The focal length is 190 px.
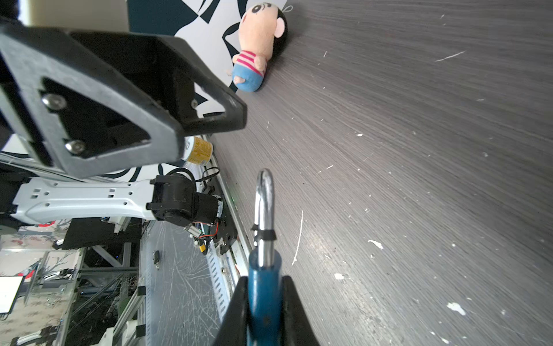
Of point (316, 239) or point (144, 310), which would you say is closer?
point (316, 239)

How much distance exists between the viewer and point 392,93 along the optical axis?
0.251 m

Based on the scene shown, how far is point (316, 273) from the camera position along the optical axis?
0.265 m

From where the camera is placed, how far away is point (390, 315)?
0.198m

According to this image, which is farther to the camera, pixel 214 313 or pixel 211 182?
pixel 211 182

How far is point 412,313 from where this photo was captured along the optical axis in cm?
18.7

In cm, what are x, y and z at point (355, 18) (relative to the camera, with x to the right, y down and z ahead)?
(15.5, -24.7, 32.5)

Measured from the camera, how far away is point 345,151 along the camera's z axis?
10.98 inches

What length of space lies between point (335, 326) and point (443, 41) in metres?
0.339

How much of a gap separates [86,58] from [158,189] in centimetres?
32.8

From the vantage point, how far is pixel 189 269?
49.8cm

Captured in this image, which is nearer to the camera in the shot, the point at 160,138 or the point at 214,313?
the point at 160,138

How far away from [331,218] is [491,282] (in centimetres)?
14.7

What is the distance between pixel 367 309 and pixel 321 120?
0.251 metres

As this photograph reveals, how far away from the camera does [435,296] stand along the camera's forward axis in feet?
0.587

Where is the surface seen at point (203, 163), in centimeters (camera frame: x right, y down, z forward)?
(-18.2, -3.3, 58.0)

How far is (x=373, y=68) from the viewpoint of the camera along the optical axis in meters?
0.279
